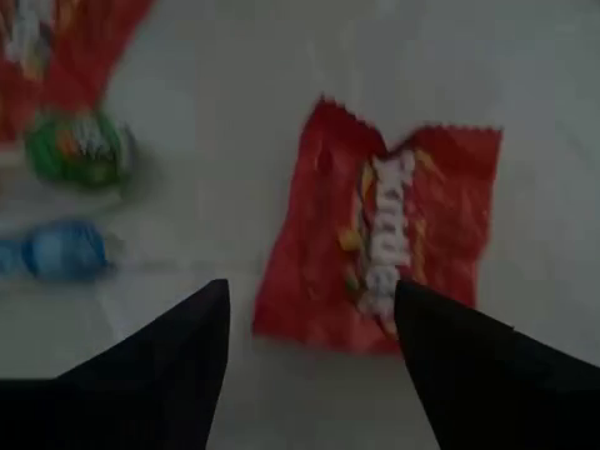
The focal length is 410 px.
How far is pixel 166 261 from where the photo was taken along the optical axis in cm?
14.3

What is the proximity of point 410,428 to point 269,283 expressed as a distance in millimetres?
64

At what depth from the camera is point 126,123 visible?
156 mm

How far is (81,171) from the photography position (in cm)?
13.2

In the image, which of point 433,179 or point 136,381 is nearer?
point 136,381

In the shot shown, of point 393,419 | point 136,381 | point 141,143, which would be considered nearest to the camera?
point 136,381

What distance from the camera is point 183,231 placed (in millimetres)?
145

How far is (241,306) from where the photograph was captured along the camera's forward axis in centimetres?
13.9

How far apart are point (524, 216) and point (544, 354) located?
3.64 inches

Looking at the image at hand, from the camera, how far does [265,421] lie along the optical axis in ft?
0.427

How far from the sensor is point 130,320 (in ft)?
0.451

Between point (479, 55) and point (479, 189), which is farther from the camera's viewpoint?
point (479, 55)

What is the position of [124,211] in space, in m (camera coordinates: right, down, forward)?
(-0.065, -0.005, 0.147)

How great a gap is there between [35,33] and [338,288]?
15.2 centimetres

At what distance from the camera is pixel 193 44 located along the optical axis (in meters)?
0.165

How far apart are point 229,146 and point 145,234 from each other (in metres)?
0.045

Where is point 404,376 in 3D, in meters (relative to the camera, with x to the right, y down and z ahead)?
(0.034, 0.050, 0.134)

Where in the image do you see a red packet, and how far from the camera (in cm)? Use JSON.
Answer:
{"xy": [388, 238], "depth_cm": 13.3}
